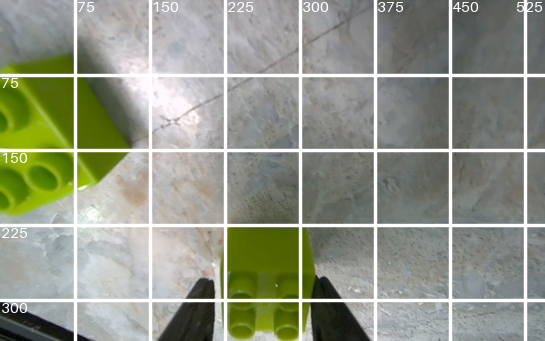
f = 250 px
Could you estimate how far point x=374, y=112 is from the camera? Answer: 3.1 in
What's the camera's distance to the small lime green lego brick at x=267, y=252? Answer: 3.5 in
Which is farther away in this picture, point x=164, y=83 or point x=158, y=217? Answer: point x=158, y=217
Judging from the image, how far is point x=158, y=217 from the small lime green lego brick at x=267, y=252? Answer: 1.7 in
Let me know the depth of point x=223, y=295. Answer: 3.4 in
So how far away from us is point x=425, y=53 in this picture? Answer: 2.8 in
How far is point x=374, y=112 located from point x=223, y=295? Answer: 3.0 in
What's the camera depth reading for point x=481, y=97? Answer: 3.1 in
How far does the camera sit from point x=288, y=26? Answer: 2.6 in
